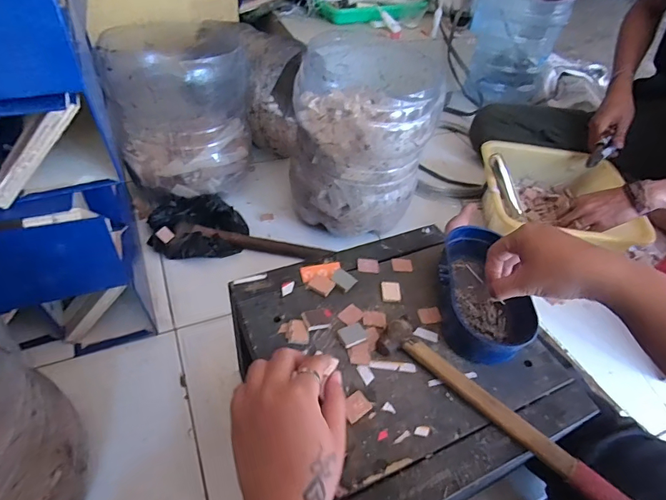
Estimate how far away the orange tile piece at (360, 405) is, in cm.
36.4
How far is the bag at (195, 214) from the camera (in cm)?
75.0
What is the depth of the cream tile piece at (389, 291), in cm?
46.0
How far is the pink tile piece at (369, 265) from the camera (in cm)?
48.5
